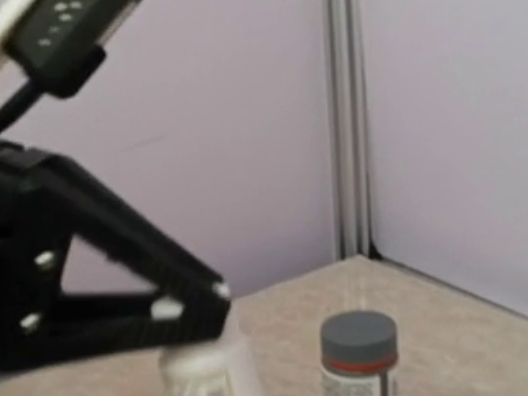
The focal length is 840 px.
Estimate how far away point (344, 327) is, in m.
0.558
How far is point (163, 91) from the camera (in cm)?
82.8
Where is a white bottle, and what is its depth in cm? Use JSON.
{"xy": [213, 380], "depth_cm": 28.5}
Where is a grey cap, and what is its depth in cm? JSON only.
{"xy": [359, 336], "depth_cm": 54.5}
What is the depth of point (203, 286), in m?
0.277
